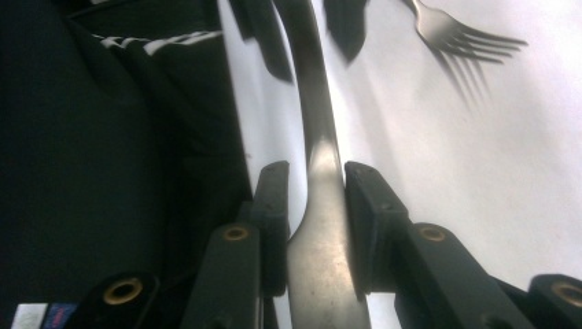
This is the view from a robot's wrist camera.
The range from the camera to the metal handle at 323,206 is 8 cm.
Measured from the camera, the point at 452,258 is 6 cm away.
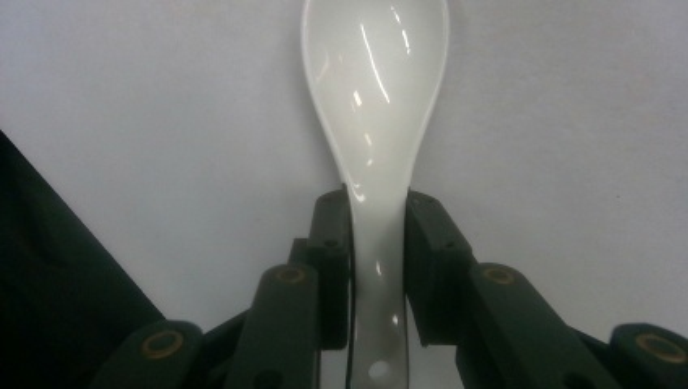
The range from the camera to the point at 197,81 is 12 cm.
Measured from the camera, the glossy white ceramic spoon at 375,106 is 9 cm away.
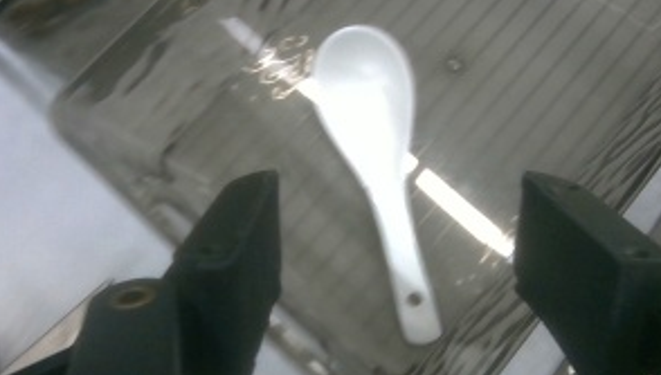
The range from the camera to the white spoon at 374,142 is 21 cm.
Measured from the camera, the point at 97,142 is 17 cm away.
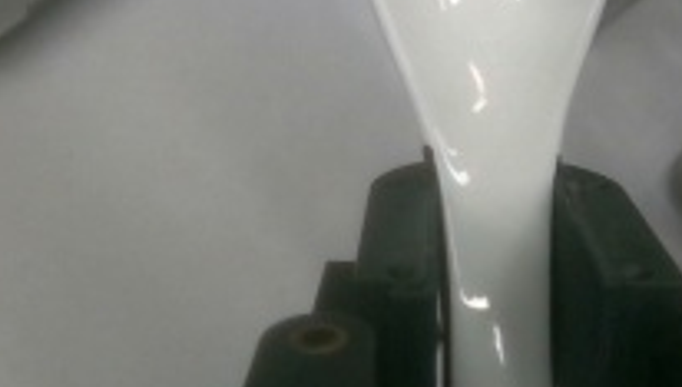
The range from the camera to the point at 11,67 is 23 cm.
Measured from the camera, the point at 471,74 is 8 cm away.
